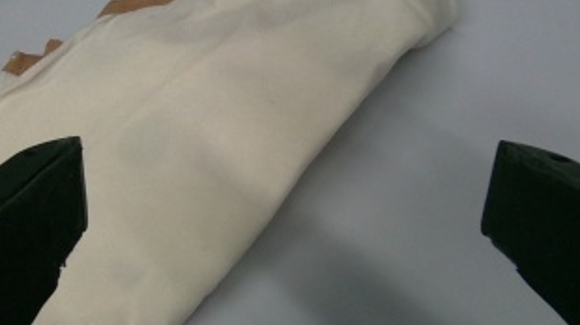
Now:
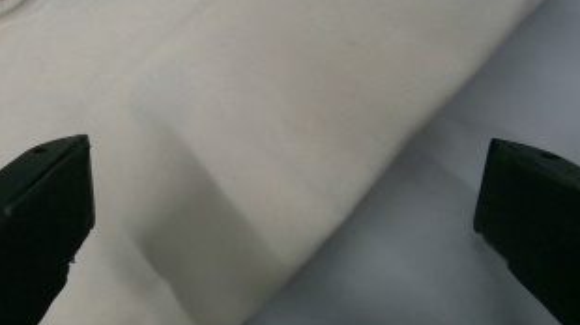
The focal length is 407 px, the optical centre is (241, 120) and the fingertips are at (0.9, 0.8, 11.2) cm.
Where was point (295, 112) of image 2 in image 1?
[237, 150]
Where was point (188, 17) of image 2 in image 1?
[161, 86]
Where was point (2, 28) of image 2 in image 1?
[18, 98]
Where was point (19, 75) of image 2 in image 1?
[31, 133]
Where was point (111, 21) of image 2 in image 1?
[103, 90]
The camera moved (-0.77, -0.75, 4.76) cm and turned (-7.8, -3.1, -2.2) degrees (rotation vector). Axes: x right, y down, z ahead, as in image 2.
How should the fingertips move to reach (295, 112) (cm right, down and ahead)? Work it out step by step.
Same point in image 1: (237, 150)
Lens distortion: small
Corrected for the turn = (237, 150) rotated by (7.8, 3.1, 2.2) degrees = (259, 95)
Disparity in x = 259 - 295 = -36 px
Pixels from centre = 259 - 241 = 18 px
Depth = (focal length × move right - pixels from centre × move ahead) / disparity = (407 × (-0.77) - 18 × 4.76) / (-36) = (-313.39 - 85.68) / (-36) = -399.07 / (-36) = 11.1 cm
Right of the camera = (x - centre x) × depth / focal length = (295 - 241) × 11.1 / 407 = 1.5 cm
Down from the camera = (y - centre y) × depth / focal length = (112 - 120) × 11.1 / 407 = -0.2 cm
Offset = (right, down, depth) - fingertips = (1.5, -0.2, 11.1) - (0.9, 0.8, 11.2) = (0.6, -1.0, -0.1) cm
Between the fingers? maybe
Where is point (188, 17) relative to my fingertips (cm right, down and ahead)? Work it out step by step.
Same point in image 1: (161, 86)
Lens distortion: small
Corrected for the turn = (161, 86) rotated by (7.8, 3.1, 2.2) degrees = (185, 27)
Disparity in y = 27 - 17 = 10 px
Pixels from centre = 27 - 120 = -93 px
Depth = (focal length × move down - pixels from centre × move ahead) / disparity = (407 × (-0.75) - (-93) × 4.76) / 10 = (-305.25 - (-442.68)) / 10 = 137.43 / 10 = 13.7 cm
Right of the camera = (x - centre x) × depth / focal length = (188 - 241) × 13.7 / 407 = -1.8 cm
Down from the camera = (y - centre y) × depth / focal length = (17 - 120) × 13.7 / 407 = -3.5 cm
Offset = (right, down, depth) - fingertips = (-1.8, -3.5, 13.7) - (0.9, 0.8, 11.2) = (-2.7, -4.3, 2.5) cm
Between the fingers? no
